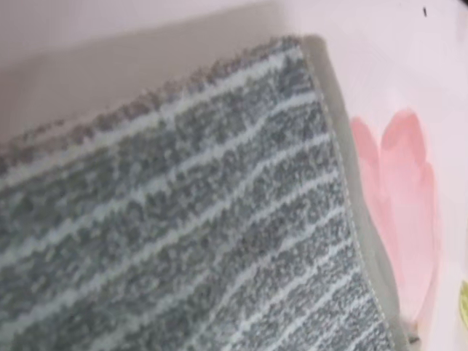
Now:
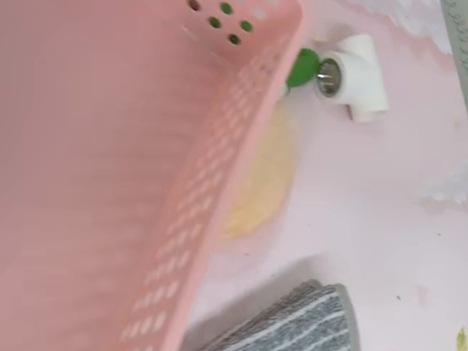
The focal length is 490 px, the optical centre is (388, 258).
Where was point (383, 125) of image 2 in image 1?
out of view
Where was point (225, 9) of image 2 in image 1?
out of view
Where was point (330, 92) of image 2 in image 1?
out of view
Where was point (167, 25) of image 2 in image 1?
out of view
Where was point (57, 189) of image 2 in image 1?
out of view
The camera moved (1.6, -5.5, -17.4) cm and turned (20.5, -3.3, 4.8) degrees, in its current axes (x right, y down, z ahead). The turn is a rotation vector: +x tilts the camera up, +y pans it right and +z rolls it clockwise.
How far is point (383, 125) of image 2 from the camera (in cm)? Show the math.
In image 1: out of view, so can't triangulate
Depth by eye ≈ 45.9 cm
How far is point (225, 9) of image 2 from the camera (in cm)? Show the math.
In image 1: out of view, so can't triangulate
Depth by eye ≈ 30.6 cm
